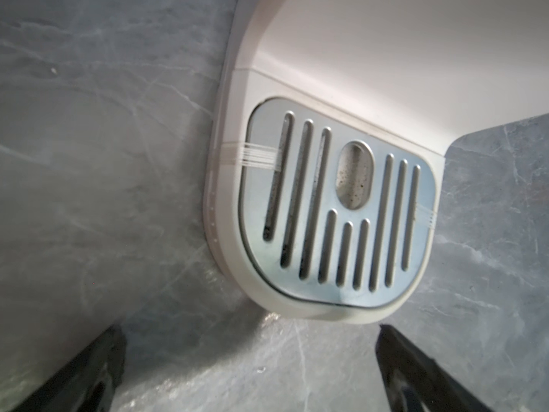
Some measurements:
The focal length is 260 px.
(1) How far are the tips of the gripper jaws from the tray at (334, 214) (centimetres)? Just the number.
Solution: 5.7
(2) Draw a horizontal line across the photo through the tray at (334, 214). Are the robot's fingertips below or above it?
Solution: below
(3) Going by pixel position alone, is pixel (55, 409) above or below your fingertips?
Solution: below
